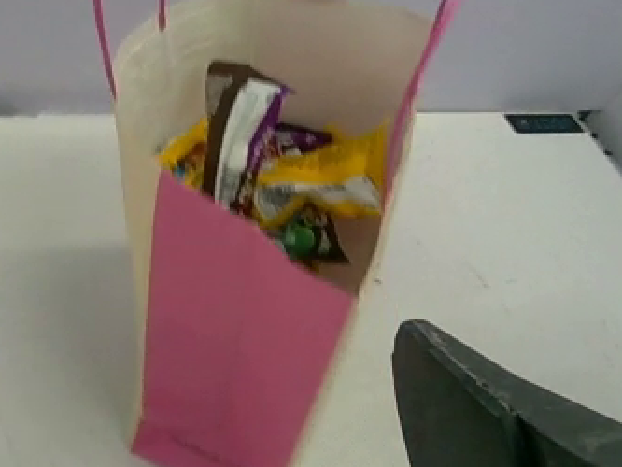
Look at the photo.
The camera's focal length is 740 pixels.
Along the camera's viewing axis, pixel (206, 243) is 32.5 centimetres out.
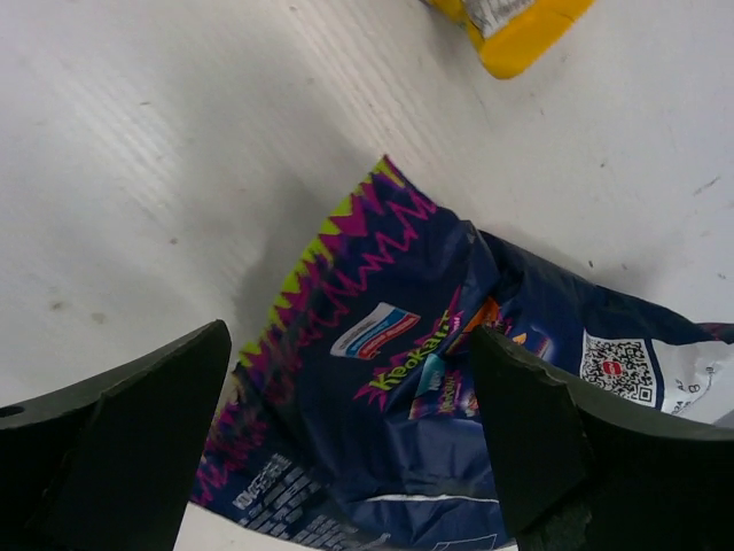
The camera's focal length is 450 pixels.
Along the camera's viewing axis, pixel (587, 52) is 18.3 centimetres out.
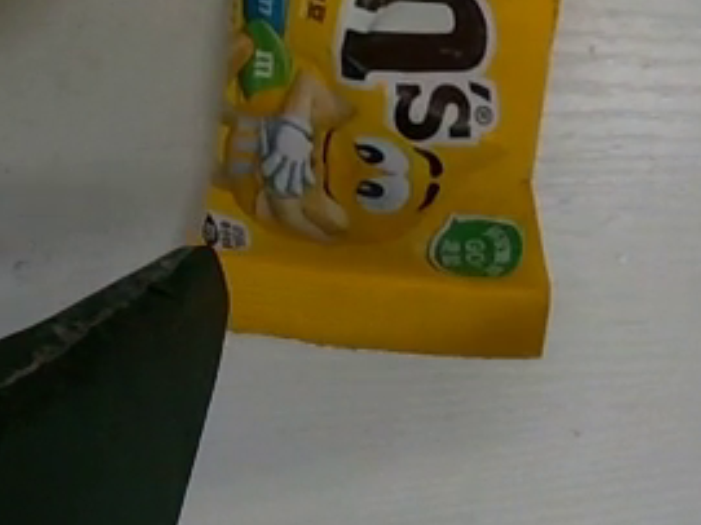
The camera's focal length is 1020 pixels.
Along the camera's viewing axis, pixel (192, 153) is 18.6 centimetres out.
